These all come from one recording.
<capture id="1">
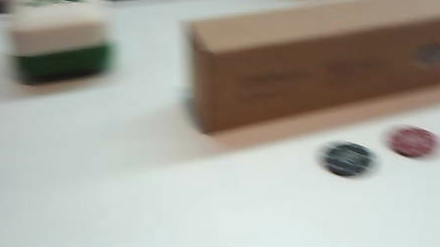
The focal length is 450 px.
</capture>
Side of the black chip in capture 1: right.
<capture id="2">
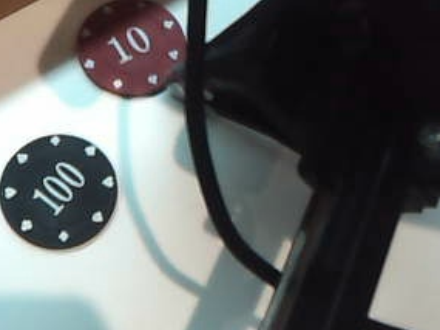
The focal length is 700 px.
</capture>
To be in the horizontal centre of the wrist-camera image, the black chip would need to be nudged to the right.
